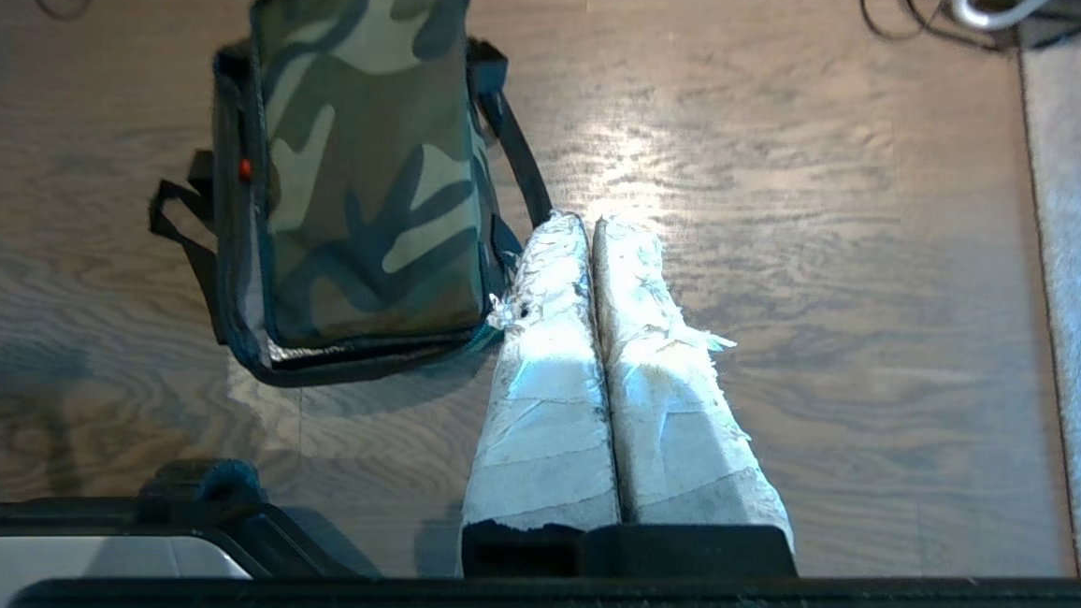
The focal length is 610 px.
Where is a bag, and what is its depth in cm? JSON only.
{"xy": [340, 197], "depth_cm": 44.6}
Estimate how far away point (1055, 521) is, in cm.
56.4
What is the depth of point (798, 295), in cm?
58.2
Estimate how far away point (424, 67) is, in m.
0.450
